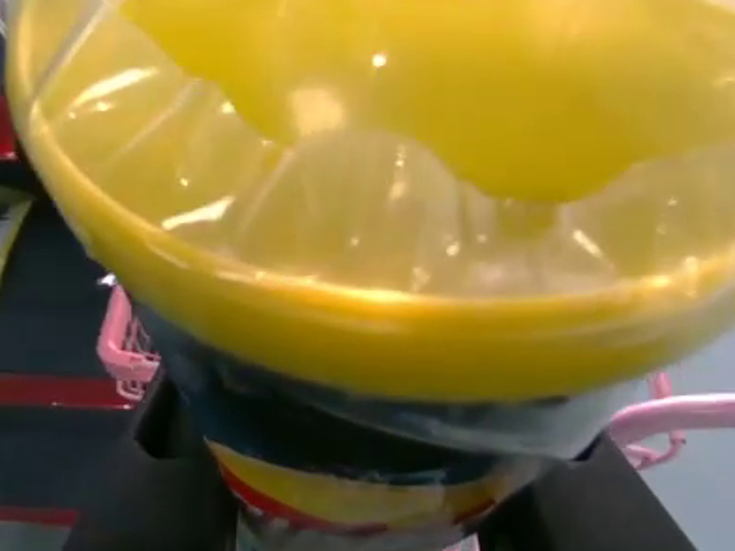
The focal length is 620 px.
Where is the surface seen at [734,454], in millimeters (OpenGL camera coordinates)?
(766, -381, -1397)

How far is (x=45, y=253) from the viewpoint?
79.0 cm

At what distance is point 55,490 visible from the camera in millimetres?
982

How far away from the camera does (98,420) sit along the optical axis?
3.444 feet

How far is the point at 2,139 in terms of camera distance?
38.2 centimetres

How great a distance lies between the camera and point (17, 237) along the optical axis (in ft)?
2.61

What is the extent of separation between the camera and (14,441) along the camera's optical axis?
1018mm

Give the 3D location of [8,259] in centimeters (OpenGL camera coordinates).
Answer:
(-47.9, 2.2, -77.6)

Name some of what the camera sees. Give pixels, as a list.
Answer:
- lid (428, 167)

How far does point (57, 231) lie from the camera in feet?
2.65

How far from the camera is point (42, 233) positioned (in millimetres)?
806
